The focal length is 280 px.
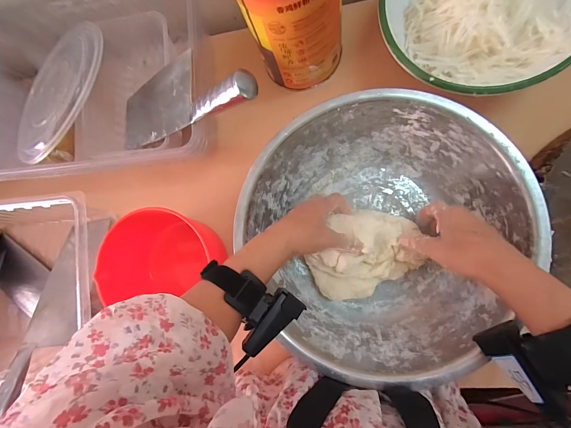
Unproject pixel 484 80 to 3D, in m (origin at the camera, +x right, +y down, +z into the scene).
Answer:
(0.234, -0.157, 0.325)

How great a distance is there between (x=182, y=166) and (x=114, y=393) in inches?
13.87

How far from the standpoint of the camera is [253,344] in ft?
0.920

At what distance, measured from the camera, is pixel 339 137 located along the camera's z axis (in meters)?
0.398

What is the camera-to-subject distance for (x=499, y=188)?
32.7 cm

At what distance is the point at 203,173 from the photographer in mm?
480

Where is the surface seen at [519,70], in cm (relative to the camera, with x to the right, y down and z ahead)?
(27.5, -16.9, 32.5)

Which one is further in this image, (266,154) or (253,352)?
(266,154)

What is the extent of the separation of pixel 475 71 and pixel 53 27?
65.3cm

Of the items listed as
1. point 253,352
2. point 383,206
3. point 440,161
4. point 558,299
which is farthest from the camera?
point 383,206

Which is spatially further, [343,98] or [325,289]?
[325,289]

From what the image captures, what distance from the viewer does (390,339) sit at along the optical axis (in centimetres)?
37.4

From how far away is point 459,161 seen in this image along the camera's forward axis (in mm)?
360

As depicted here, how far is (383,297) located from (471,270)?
0.169 meters

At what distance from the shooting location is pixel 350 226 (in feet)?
1.211

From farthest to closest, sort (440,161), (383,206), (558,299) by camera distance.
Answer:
(383,206)
(440,161)
(558,299)

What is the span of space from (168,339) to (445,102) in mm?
372

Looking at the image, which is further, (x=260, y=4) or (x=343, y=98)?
(x=343, y=98)

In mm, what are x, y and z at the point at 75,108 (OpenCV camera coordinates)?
(-283, -142, 372)

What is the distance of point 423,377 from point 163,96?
49.4cm

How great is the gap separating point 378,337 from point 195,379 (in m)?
0.259

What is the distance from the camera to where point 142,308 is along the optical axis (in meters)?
0.225

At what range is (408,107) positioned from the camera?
33.7 cm
